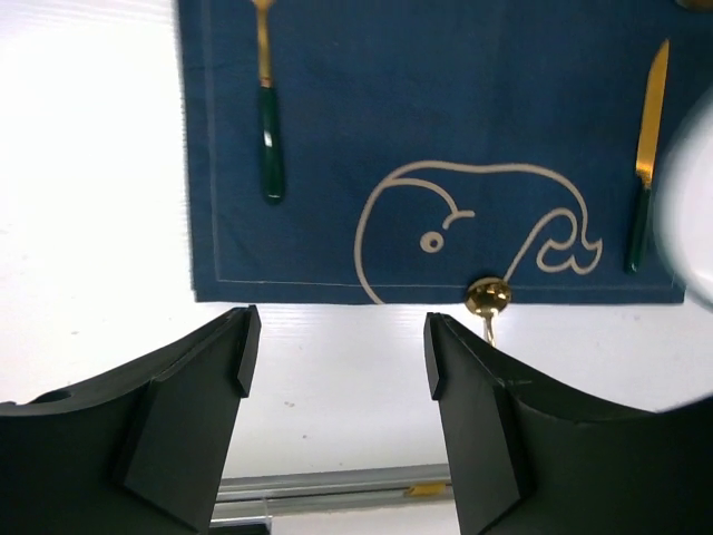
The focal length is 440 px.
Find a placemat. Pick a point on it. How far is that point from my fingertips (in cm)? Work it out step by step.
Where the fingertips would meet: pixel (338, 320), depth ≈ 14.9 cm
Placemat: pixel (461, 133), depth ≈ 34.5 cm
Forward = object depth - fingertip depth = 34.5 - 14.9 = 19.6 cm
Right of the fingertips ≈ 8.9 cm
Down from the fingertips ≈ -12.6 cm
Total distance = √(forward² + right² + down²) = √(19.6² + 8.9² + (-12.6)²) = 24.9 cm
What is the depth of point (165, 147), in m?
0.32
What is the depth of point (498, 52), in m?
0.33
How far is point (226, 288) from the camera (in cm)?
35.7
